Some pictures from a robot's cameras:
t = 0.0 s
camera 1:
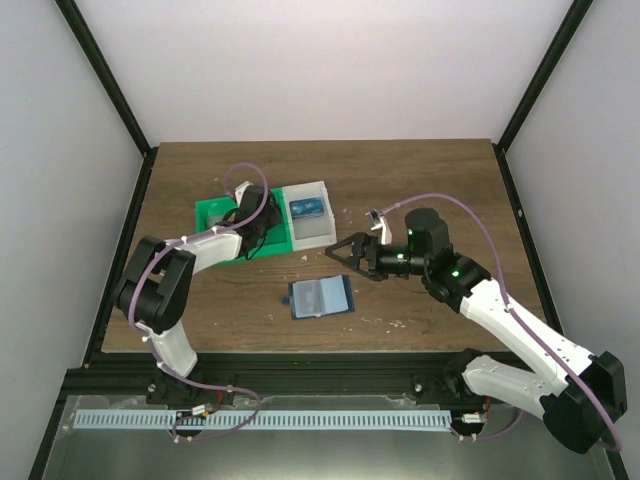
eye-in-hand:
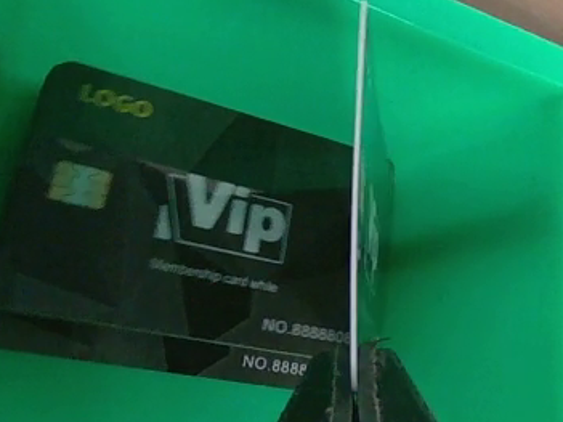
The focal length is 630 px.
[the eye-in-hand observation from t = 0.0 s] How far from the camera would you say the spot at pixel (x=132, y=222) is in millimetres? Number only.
138
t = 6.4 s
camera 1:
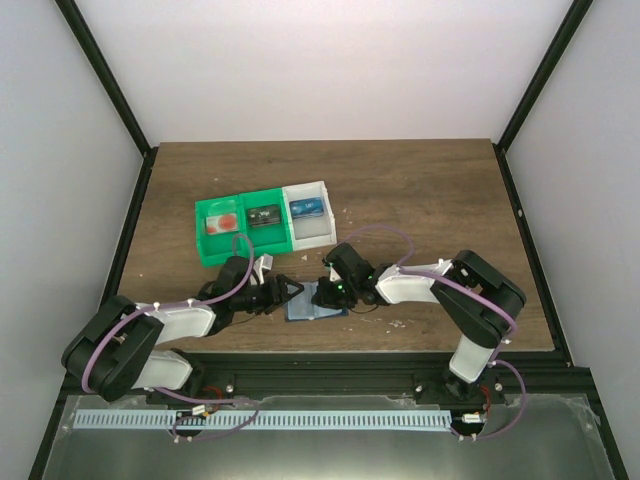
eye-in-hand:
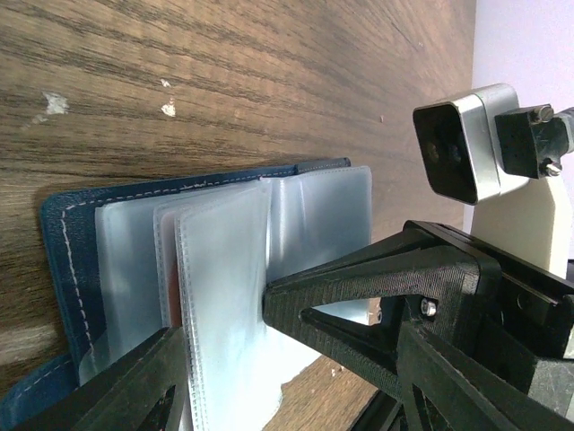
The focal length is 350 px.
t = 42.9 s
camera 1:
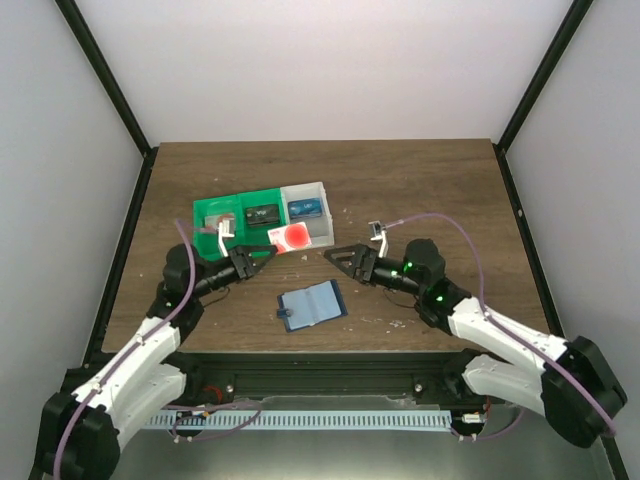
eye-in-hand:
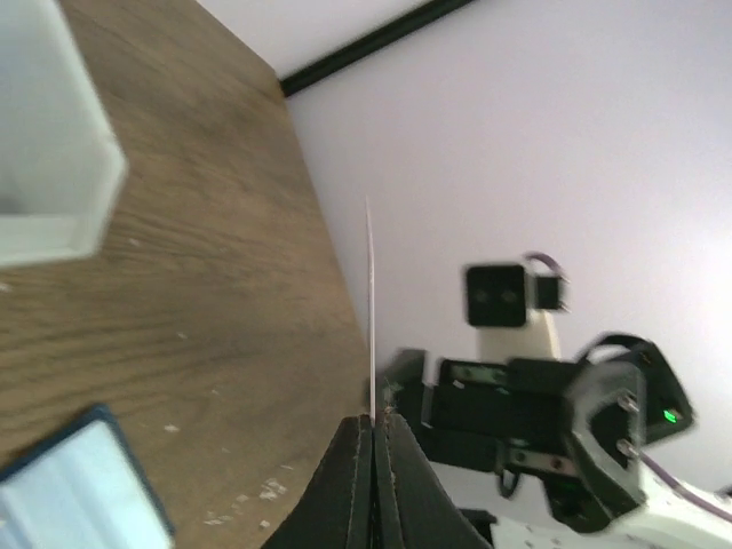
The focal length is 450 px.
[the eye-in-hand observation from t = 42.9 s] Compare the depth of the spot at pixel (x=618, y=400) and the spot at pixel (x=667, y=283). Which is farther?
spot at pixel (x=667, y=283)
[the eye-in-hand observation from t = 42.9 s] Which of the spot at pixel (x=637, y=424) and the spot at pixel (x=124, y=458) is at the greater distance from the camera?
spot at pixel (x=124, y=458)
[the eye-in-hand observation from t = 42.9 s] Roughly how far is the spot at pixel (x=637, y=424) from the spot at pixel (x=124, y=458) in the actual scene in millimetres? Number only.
290
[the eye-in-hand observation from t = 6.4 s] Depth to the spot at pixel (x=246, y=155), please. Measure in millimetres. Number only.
142
